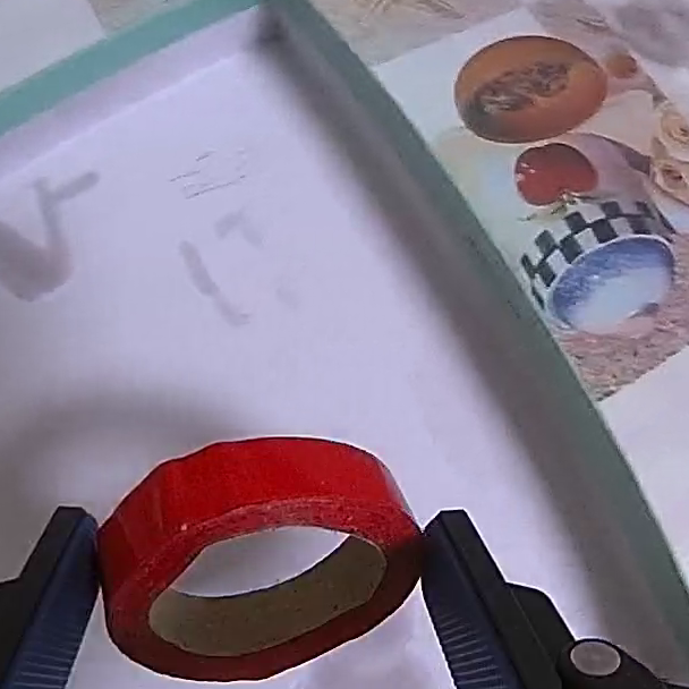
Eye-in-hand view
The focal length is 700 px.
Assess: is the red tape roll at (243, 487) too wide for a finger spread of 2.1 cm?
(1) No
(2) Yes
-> (2) Yes
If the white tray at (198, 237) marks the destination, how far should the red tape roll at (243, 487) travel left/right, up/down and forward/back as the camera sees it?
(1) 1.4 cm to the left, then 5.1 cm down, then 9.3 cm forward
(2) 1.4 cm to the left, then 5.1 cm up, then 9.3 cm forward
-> (2) 1.4 cm to the left, then 5.1 cm up, then 9.3 cm forward
